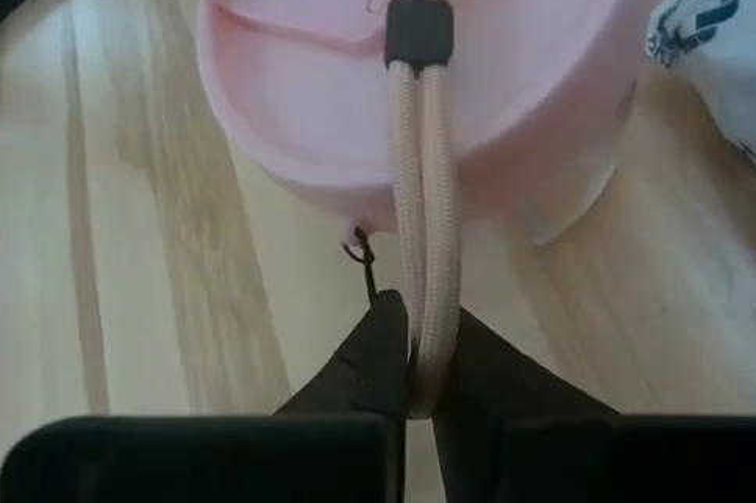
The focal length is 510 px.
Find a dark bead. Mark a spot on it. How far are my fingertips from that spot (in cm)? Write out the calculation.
Where the fingertips would meet: pixel (414, 312), depth ~ 10.9 cm
Dark bead: pixel (419, 27), depth ~ 8.7 cm
Forward = object depth - fingertip depth = 8.7 - 10.9 = -2.2 cm
Right of the fingertips ~ -0.1 cm
Down from the fingertips ~ -5.3 cm
Straight-line distance = sqrt(forward**2 + right**2 + down**2) = sqrt((-2.2)**2 + (-0.1)**2 + (-5.3)**2) = 5.7 cm
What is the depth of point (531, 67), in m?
0.084
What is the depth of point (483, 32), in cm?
9.1
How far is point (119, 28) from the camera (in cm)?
29.5
